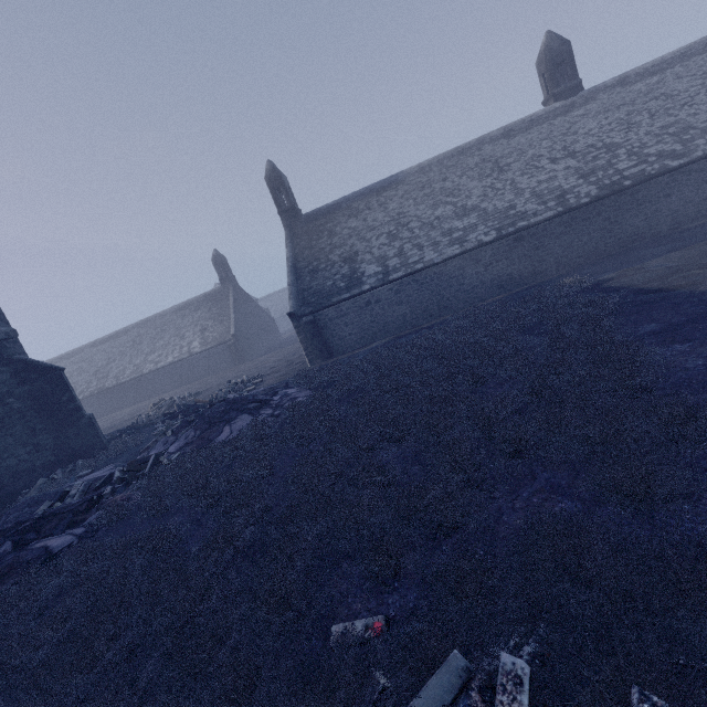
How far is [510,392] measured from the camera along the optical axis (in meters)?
6.89

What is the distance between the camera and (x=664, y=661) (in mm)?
2344

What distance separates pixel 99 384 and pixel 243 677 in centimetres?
4628

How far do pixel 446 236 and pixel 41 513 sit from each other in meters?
19.9

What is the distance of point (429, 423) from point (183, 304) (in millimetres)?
43367

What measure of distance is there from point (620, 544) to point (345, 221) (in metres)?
22.2

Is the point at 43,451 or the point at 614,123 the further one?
the point at 614,123

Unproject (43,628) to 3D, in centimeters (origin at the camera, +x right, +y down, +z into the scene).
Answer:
(-465, 412, 530)

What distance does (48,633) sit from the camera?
515cm

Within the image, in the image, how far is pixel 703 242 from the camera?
13.3m

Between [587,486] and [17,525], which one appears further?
[17,525]

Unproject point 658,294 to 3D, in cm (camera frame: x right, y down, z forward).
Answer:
(851, -165, 984)

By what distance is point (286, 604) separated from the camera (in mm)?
4273

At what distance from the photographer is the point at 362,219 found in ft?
73.2

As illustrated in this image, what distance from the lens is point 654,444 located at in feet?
13.7

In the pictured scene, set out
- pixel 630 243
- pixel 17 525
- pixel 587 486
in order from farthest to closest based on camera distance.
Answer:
pixel 630 243
pixel 17 525
pixel 587 486

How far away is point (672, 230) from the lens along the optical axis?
57.2 ft

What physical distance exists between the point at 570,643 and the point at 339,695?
5.99ft

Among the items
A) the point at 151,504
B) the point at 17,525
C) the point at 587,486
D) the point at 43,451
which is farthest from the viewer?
the point at 43,451

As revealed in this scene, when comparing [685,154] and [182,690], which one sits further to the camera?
[685,154]

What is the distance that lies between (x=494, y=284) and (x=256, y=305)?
34168 mm

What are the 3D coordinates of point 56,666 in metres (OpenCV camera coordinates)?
(-3.66, 3.87, 4.37)

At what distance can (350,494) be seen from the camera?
5.53 m
